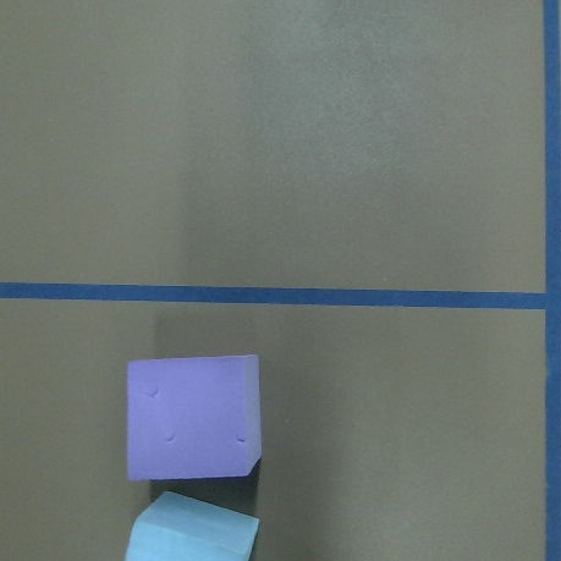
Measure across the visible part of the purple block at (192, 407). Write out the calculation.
True size: about 6.0 cm
Endpoints: (191, 358), (195, 476)
Size in pixels = sqrt((195 - 191)^2 + (476 - 358)^2) = 118 px
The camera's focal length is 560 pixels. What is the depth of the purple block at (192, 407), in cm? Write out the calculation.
Distance = focal length * true size / size in pixels = 560 * 6.0 / 118 = 28.5 cm
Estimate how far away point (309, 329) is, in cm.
35.3
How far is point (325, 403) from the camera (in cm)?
34.8
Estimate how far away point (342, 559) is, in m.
0.34
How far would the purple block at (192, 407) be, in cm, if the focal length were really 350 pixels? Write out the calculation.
Distance = focal length * true size / size in pixels = 350 * 6.0 / 118 = 17.8 cm
